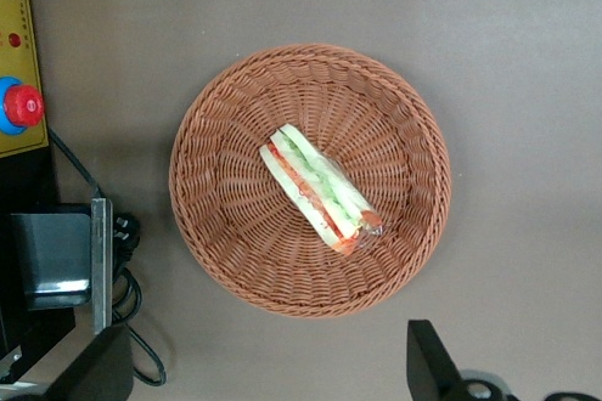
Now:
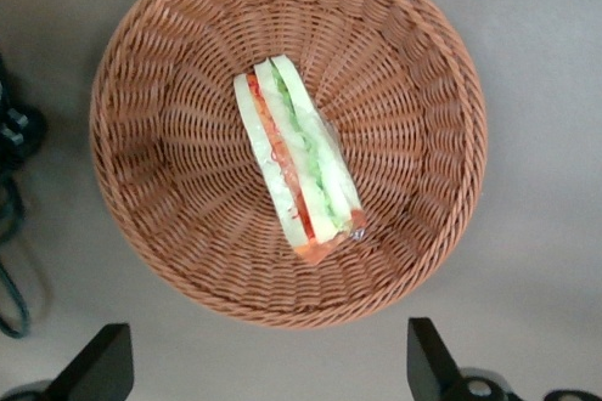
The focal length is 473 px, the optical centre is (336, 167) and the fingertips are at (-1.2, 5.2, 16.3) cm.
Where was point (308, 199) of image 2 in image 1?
[331, 212]
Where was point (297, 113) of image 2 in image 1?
[308, 159]
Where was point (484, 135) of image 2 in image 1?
[439, 134]
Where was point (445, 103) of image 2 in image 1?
[407, 120]
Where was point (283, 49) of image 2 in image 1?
[286, 119]
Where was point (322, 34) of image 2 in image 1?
[309, 100]
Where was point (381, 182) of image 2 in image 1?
[383, 189]
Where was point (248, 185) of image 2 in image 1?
[291, 220]
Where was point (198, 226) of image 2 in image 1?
[265, 260]
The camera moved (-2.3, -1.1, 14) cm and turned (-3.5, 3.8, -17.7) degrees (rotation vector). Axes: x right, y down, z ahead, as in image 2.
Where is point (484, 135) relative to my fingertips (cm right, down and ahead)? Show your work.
Match in image 1: (439, 134)
Lens distortion: small
With the camera's turn undone = (439, 134) rotated by (3.5, -3.8, 17.7) degrees = (417, 134)
Parallax in x = 417 − 484 = -67 px
Pixels from centre = 417 − 336 = 81 px
Depth = (focal length × move right − pixels from centre × move ahead) / parallax = (473 × (-2.3) − 81 × 14) / (-67) = (-1087.9 − 1134) / (-67) = -2221.9 / (-67) = 33.2 cm
Right of the camera = (x − centre x) × depth / focal length = (484 − 336) × 33.2 / 473 = 10.4 cm
Down from the camera = (y − centre y) × depth / focal length = (135 − 167) × 33.2 / 473 = -2.2 cm
Offset = (right, down, depth) − fingertips = (10.4, -2.2, 33.2) − (-1.2, 5.2, 16.3) = (11.6, -7.4, 16.9) cm
If I closed now, would that point be between the fingertips? no
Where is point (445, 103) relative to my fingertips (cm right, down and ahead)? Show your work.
Match in image 1: (407, 120)
Lens distortion: small
With the camera's turn undone = (407, 120) rotated by (3.5, -3.8, 17.7) degrees = (391, 111)
Parallax in x = 391 − 445 = -54 px
Pixels from centre = 391 − 336 = 55 px
Depth = (focal length × move right − pixels from centre × move ahead) / parallax = (473 × (-2.3) − 55 × 14) / (-54) = (-1087.9 − 770) / (-54) = -1857.9 / (-54) = 34.4 cm
Right of the camera = (x − centre x) × depth / focal length = (445 − 336) × 34.4 / 473 = 7.9 cm
Down from the camera = (y − centre y) × depth / focal length = (103 − 167) × 34.4 / 473 = -4.7 cm
Offset = (right, down, depth) − fingertips = (7.9, -4.7, 34.4) − (-1.2, 5.2, 16.3) = (9.1, -9.9, 18.1) cm
If I closed now, would that point be between the fingertips? no
